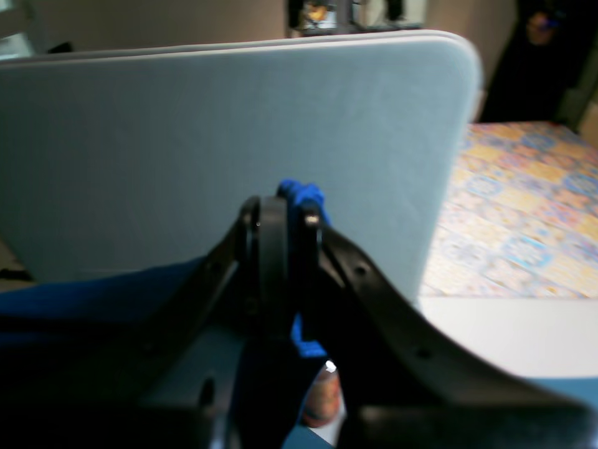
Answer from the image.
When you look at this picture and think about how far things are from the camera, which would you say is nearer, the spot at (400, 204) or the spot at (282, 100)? spot at (282, 100)
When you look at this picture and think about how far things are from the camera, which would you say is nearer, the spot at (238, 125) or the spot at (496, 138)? spot at (238, 125)
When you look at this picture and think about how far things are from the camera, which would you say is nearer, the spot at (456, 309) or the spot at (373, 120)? spot at (373, 120)
